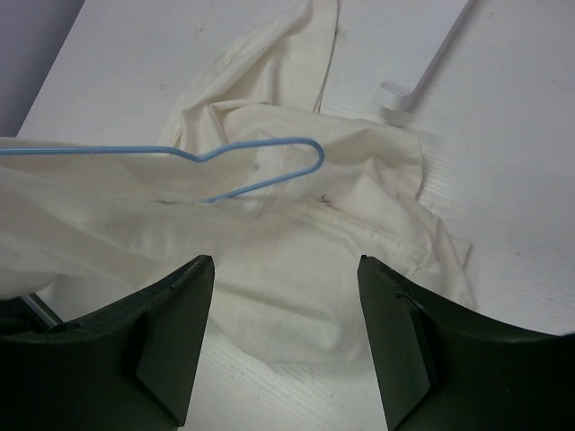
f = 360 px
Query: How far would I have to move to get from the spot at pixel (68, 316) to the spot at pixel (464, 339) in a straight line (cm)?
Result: Estimated: 49.6cm.
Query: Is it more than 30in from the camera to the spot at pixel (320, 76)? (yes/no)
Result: no
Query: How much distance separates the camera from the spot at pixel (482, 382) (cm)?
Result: It's about 5.5cm away.
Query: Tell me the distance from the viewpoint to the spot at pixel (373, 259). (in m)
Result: Roughly 0.136m.
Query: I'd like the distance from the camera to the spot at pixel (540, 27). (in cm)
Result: The spot at pixel (540, 27) sits about 29.5cm away.
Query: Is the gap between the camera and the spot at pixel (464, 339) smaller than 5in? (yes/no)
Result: yes
